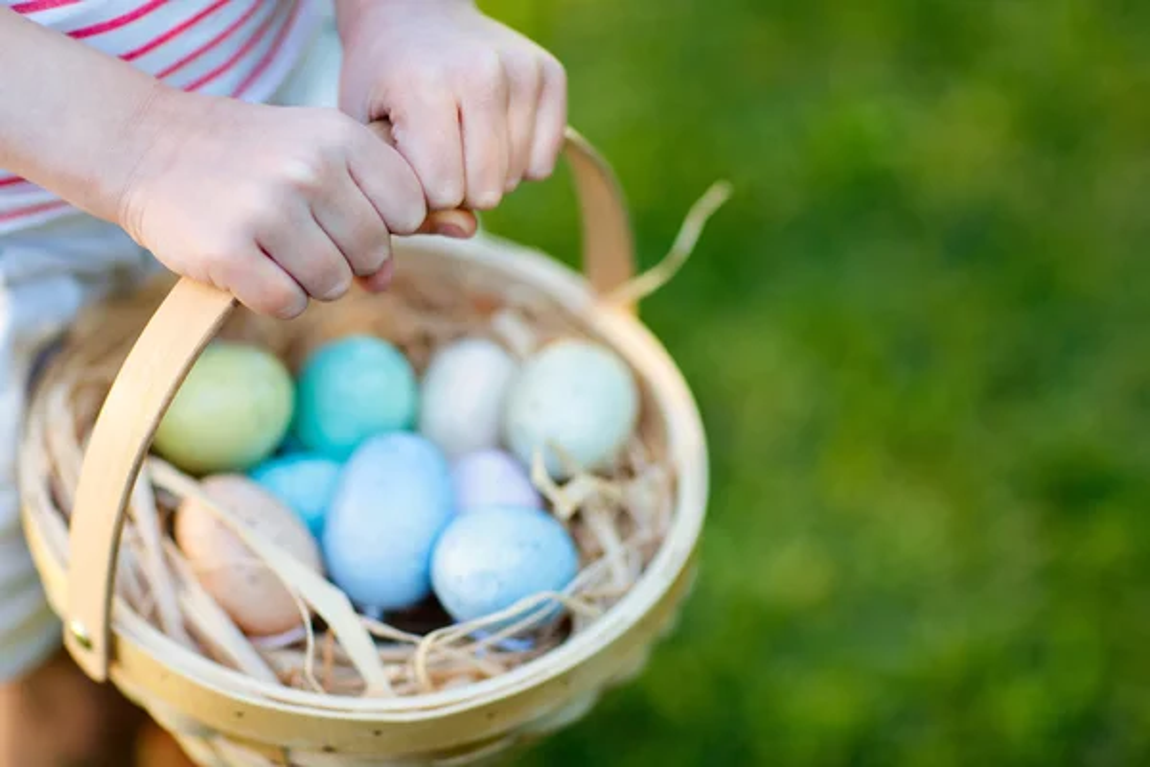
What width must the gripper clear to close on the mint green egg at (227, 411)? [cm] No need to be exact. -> 5 centimetres
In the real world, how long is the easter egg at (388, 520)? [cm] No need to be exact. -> 6 centimetres
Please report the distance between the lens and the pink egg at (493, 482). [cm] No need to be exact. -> 71 centimetres
